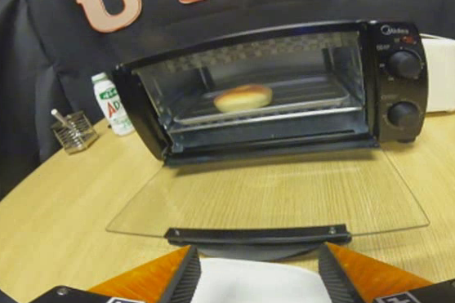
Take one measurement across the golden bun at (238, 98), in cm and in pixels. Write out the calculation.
True size ≈ 7.9 cm
Endpoints: (213, 102), (272, 94)
Apparent size = √((272 - 213)² + (102 - 94)²) = 60 px
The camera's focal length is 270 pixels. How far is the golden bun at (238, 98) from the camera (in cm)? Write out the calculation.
Distance from the camera = focal length × true size / apparent size = 270 × 7.9 / 60 = 35.5 cm
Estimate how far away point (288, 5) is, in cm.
60.5
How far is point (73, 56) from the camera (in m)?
0.757
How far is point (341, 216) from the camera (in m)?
0.235
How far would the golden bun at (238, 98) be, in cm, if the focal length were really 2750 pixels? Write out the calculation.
Distance from the camera = focal length × true size / apparent size = 2750 × 7.9 / 60 = 362.1 cm
